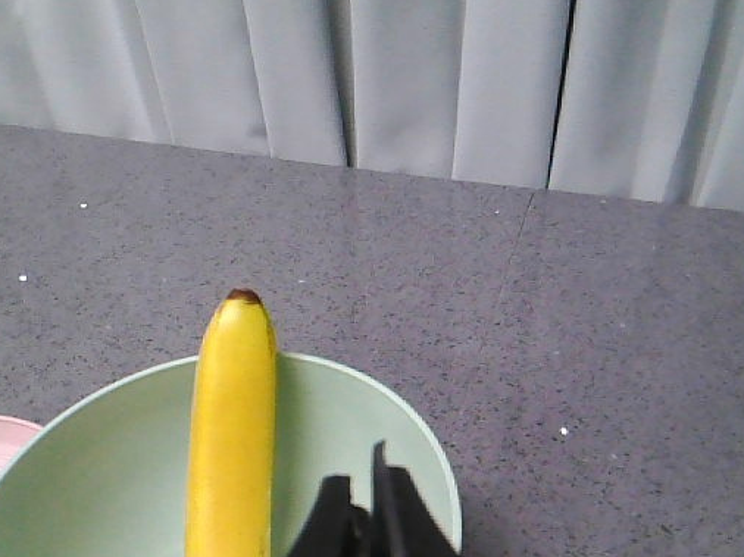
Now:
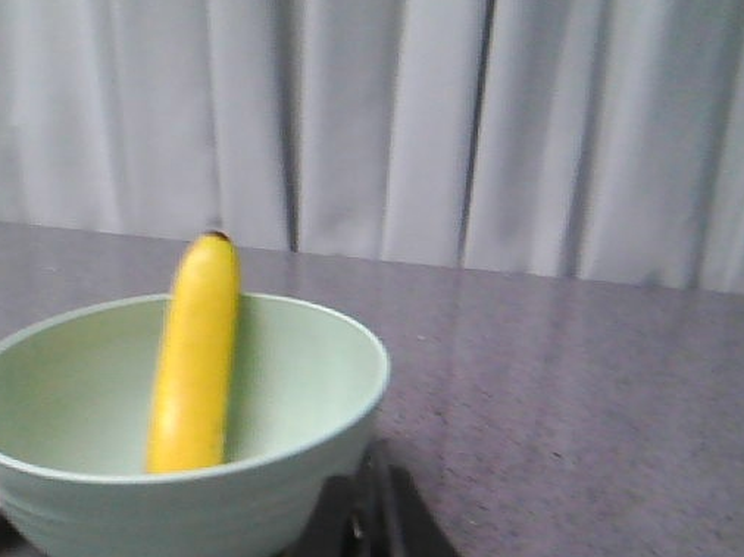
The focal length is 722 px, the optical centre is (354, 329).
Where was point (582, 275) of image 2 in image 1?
[696, 196]
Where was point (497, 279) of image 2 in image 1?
[590, 207]
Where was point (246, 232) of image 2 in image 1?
[293, 147]
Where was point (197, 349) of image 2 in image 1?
[231, 454]
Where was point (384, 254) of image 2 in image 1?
[455, 171]
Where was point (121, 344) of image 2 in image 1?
[147, 418]
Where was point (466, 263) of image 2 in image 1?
[554, 183]
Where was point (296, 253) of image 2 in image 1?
[352, 169]
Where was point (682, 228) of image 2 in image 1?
out of view
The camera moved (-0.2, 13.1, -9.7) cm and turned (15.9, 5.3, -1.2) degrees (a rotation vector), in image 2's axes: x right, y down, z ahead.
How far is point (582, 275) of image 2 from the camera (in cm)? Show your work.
In image 1: (696, 196)
Lens distortion: small
With the camera's turn undone = (696, 196) rotated by (-15.9, -5.3, 1.2) degrees = (615, 406)
Shift in y = 406 − 275 = 131 px
Pixels from centre = 406 − 329 = 77 px
Depth = (focal length × move down − pixels from centre × move ahead) / shift = (722 × 13.1 − 77 × (-9.7)) / 131 = (9458.2 − (-746.9)) / 131 = 10205.1 / 131 = 77.9 cm
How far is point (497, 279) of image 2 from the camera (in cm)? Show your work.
In image 1: (590, 207)
Lens distortion: small
With the camera's turn undone = (590, 207) rotated by (-15.9, -5.3, 1.2) degrees = (517, 414)
Shift in y = 414 − 279 = 135 px
Pixels from centre = 414 − 329 = 85 px
Depth = (focal length × move down − pixels from centre × move ahead) / shift = (722 × 13.1 − 85 × (-9.7)) / 135 = (9458.2 − (-824.5)) / 135 = 10282.7 / 135 = 76.2 cm
